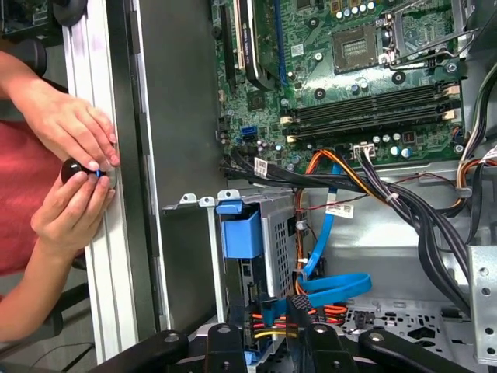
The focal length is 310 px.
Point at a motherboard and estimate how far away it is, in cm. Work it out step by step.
Pixel: (344, 77)
Opposite edges: (218, 86), (460, 86)
Size in pixels = 460 − 218 = 242 px
Actual size ≈ 24.6 cm
Distance = focal length × actual size ÷ size in pixels = 310 × 24.6 ÷ 242 = 31.5 cm
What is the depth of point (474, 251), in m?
0.153
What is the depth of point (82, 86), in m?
0.498
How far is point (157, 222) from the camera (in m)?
0.230
